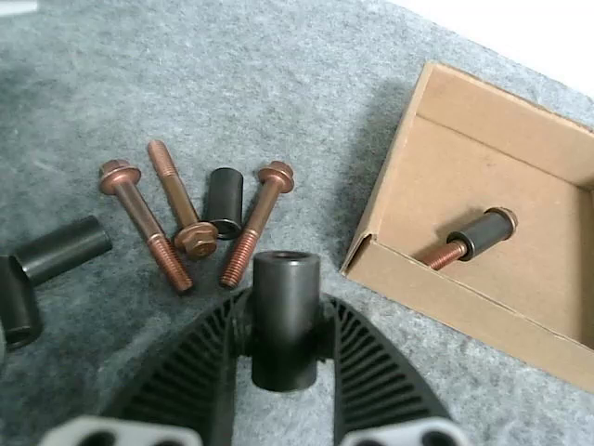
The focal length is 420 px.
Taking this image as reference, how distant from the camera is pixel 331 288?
0.203 metres

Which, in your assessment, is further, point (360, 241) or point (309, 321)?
point (360, 241)

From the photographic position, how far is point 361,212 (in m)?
0.235

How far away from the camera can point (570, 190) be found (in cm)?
28.5

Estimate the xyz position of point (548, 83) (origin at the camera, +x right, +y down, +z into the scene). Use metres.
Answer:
(0.209, -0.122, 0.364)

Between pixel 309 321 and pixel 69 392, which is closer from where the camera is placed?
pixel 309 321

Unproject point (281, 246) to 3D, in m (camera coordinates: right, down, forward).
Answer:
(-0.013, 0.012, 0.209)

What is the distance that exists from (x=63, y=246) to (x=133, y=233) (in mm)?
30

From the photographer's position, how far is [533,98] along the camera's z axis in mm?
345

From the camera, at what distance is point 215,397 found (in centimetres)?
8.6

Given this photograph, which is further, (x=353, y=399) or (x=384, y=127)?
(x=384, y=127)

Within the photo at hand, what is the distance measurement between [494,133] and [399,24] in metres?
0.142

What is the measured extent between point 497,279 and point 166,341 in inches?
6.77

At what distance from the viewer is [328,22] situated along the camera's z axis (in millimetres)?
335

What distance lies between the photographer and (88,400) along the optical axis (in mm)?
155

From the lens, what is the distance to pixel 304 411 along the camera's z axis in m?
0.170

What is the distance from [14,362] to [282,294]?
116mm
